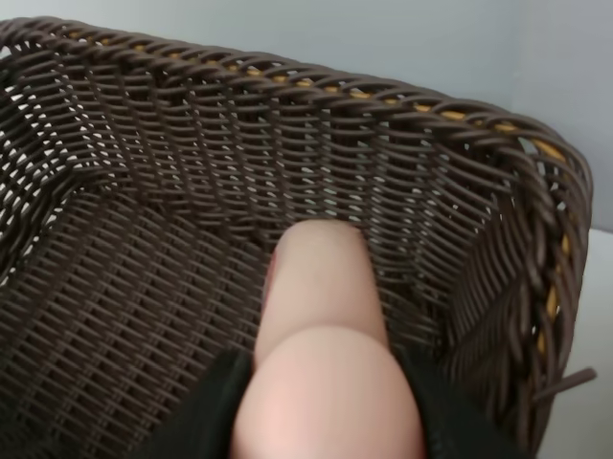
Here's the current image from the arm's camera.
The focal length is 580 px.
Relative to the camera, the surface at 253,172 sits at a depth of 26.3 centimetres.
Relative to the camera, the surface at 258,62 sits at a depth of 22.7 centimetres.
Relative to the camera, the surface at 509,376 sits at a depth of 15.7 centimetres.
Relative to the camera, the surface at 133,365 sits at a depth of 27.2 centimetres.
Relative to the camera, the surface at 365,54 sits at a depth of 24.8 centimetres.
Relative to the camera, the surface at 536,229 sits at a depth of 17.4 centimetres.
